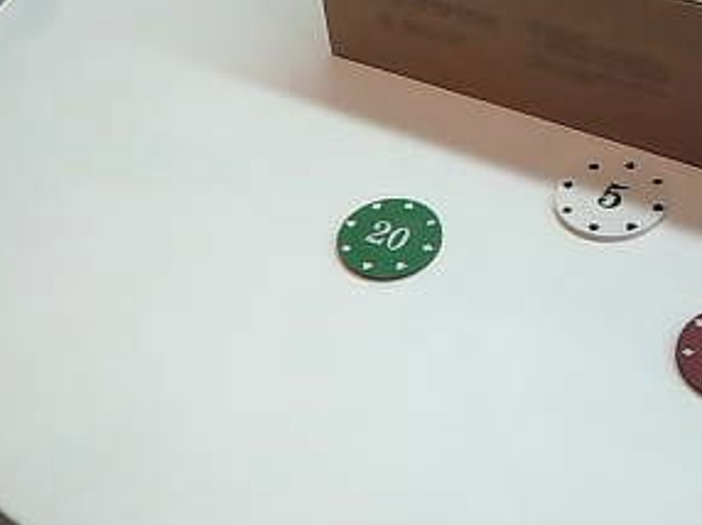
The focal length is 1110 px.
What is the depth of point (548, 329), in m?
0.372
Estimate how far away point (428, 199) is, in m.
0.419
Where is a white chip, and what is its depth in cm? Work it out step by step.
Position in the image: (612, 199)
Edges: (555, 204), (665, 194)
Apparent span = √((665 - 555)² + (204 - 194)²) = 110 px
True span ≈ 3.7 cm
Depth = focal length · true span / apparent span = 1110 · 3.7 / 110 = 37.3 cm
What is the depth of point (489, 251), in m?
0.398
